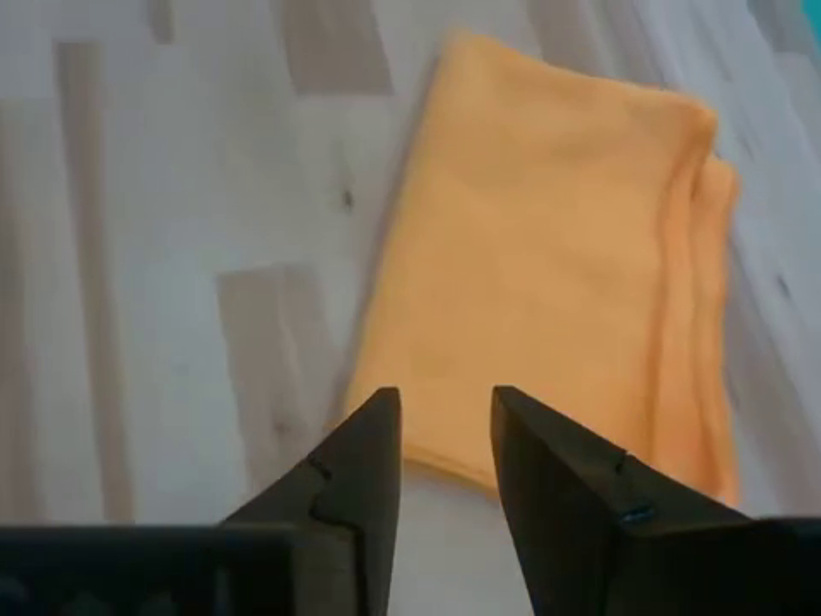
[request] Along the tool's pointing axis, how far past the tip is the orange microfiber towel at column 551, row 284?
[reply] 0.132 metres
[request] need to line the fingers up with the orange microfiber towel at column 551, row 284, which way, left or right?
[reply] right
